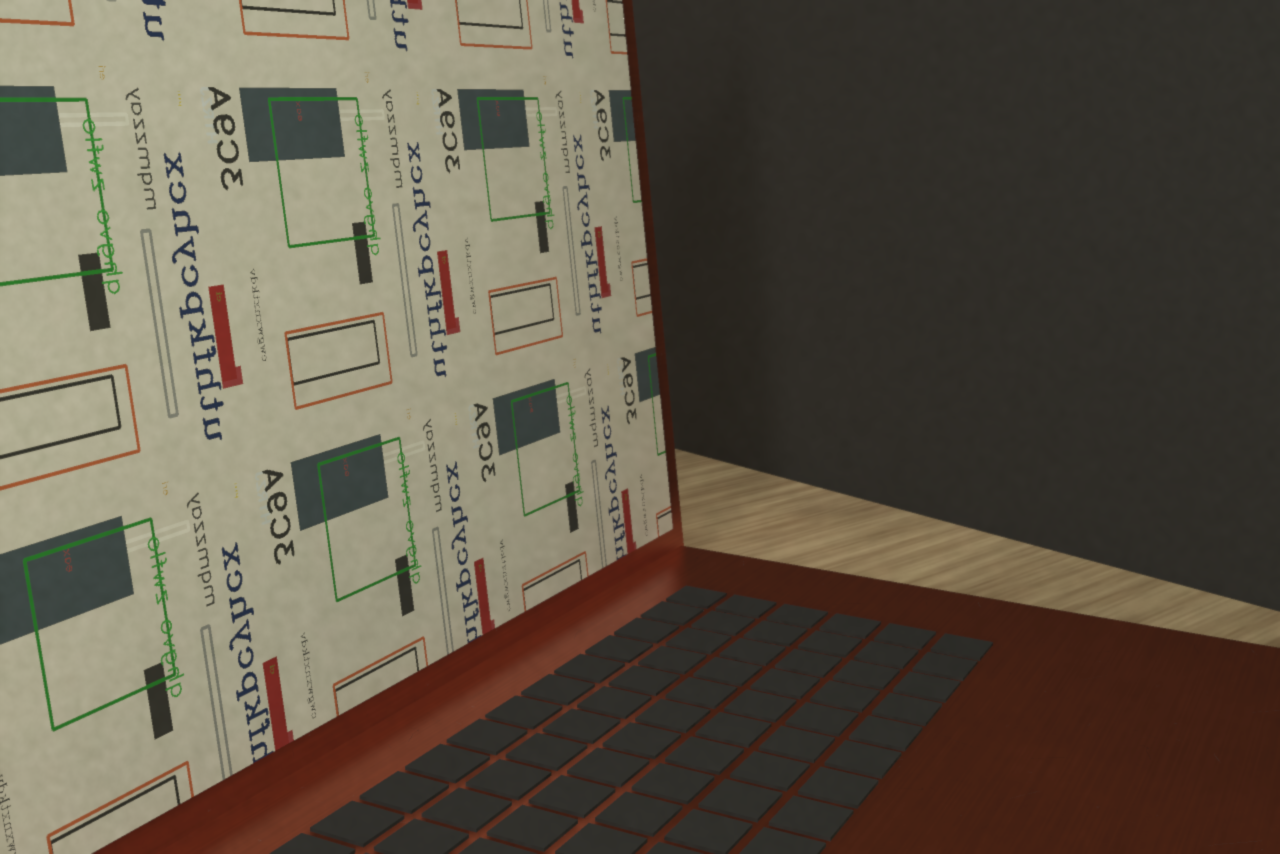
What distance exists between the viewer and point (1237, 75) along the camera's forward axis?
545 mm

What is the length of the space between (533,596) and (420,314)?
0.351 feet

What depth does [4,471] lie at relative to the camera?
0.313 meters

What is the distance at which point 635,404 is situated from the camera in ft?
1.822

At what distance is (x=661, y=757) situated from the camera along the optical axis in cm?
40.4

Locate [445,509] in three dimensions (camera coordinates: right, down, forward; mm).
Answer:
(-58, 25, 450)

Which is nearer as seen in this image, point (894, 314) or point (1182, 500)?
point (1182, 500)

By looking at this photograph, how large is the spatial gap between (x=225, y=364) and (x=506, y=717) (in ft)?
0.423

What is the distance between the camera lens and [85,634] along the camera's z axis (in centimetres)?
33.1

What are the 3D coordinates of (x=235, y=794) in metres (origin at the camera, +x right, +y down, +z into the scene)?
(-0.100, 0.091, 0.372)

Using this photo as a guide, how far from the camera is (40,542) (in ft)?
1.052

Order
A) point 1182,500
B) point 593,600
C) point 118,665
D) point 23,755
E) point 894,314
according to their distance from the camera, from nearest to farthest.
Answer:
point 23,755 → point 118,665 → point 593,600 → point 1182,500 → point 894,314

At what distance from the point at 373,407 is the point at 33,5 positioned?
14.2 centimetres

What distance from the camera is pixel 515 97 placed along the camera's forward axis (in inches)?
19.11

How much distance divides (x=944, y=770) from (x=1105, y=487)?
24.4 centimetres

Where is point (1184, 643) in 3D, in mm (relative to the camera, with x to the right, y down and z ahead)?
(179, 71, 494)

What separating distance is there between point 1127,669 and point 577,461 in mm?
191

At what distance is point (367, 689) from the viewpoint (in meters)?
0.417

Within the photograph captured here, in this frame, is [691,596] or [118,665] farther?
[691,596]

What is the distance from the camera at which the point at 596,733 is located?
0.415 meters

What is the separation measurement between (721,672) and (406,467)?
0.115 metres

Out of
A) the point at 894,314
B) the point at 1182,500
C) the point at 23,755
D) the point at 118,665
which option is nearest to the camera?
the point at 23,755

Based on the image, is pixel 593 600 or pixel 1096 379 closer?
pixel 593 600
